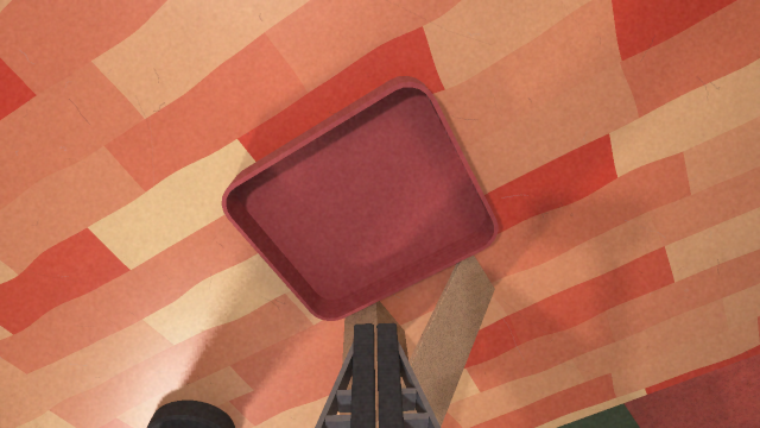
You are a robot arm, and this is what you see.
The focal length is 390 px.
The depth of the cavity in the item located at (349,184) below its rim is 0.025 m.
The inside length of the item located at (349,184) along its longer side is 0.165 m.
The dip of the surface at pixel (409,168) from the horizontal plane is 0 deg.
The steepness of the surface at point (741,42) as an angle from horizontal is 0 deg.
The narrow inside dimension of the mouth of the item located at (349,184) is 0.140 m.
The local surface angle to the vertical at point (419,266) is 1 deg.
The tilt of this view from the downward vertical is 27 deg.
